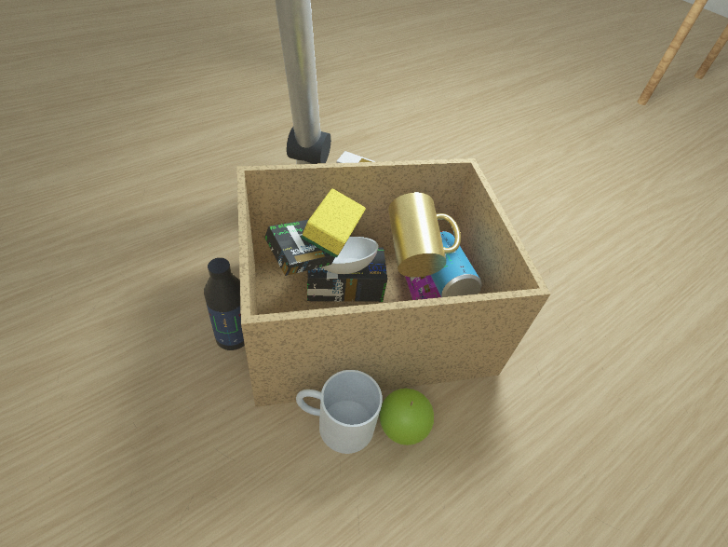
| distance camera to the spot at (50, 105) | 116.8 cm |
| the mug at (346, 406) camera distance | 72.2 cm |
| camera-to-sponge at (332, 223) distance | 70.5 cm |
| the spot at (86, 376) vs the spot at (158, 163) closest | the spot at (86, 376) |
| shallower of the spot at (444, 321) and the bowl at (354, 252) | the spot at (444, 321) |
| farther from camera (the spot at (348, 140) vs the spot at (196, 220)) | the spot at (348, 140) |
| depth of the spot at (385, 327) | 61.0 cm |
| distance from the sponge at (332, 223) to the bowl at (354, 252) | 13.8 cm |
